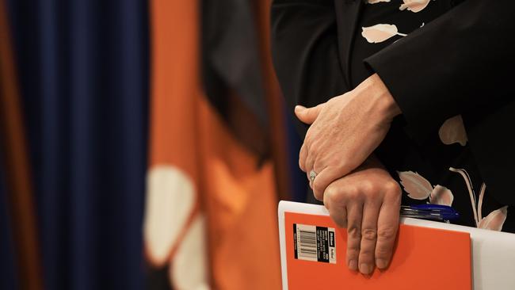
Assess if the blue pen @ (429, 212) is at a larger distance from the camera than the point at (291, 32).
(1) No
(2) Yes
(1) No
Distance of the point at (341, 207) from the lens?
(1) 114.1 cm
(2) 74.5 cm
(1) 114.1 cm
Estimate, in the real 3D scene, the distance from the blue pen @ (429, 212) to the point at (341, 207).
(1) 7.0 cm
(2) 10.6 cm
(2) 10.6 cm
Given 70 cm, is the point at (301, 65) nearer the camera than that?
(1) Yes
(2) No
(2) No
